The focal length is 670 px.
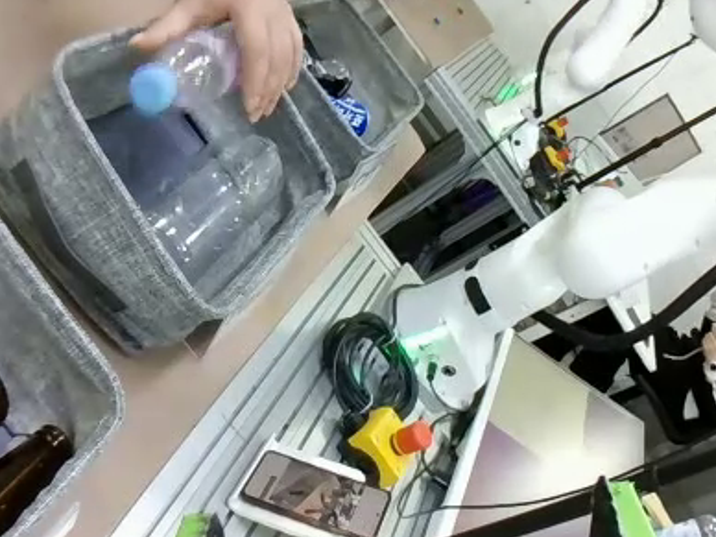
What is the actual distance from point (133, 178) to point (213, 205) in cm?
9.1

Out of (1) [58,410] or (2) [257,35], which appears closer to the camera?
(1) [58,410]

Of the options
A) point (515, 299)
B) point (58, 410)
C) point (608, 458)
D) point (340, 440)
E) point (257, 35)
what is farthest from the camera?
point (608, 458)

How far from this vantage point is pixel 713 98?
3.072 metres

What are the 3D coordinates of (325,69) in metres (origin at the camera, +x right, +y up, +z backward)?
(-0.046, 0.281, -0.917)

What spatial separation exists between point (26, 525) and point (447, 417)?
791 mm

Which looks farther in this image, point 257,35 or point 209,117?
point 209,117

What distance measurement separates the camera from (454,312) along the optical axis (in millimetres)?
976

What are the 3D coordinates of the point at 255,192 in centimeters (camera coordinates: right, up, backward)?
(-10.4, 7.8, -67.7)

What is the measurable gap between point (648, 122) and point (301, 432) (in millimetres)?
2240

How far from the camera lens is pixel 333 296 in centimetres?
96.9

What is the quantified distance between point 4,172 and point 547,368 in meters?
1.053

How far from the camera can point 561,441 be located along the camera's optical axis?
1118 mm

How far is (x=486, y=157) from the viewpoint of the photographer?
1.942m

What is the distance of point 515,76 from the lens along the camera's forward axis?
2.655 meters

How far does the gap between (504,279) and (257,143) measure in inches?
17.04

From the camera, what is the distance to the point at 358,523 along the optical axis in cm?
64.8

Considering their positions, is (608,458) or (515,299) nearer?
(515,299)

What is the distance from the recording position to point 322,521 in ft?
2.119

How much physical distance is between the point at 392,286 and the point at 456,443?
0.275m

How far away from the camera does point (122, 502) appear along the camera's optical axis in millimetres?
423

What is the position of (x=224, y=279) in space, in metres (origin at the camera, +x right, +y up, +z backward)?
(-0.118, -0.009, -0.582)

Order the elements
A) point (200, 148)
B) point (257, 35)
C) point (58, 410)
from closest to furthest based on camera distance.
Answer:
1. point (58, 410)
2. point (257, 35)
3. point (200, 148)
